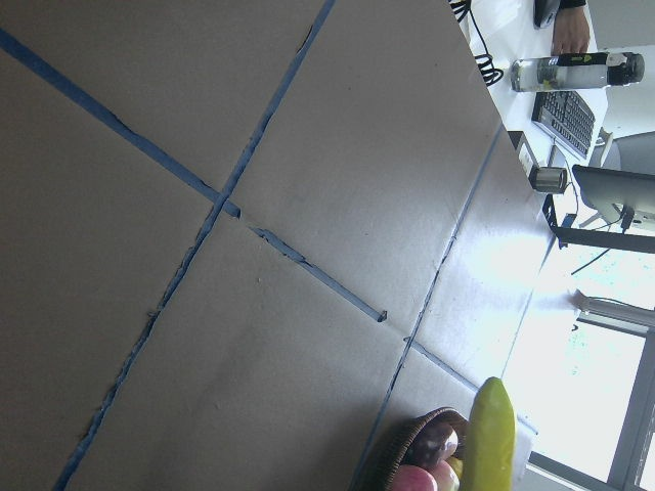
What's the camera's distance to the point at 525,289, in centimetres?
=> around 101.5 cm
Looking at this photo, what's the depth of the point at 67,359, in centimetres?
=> around 34.2 cm
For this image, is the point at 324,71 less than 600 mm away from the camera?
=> yes
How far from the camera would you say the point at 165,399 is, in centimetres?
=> around 40.7 cm
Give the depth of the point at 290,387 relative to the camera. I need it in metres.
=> around 0.520 m
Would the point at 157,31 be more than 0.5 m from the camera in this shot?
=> no
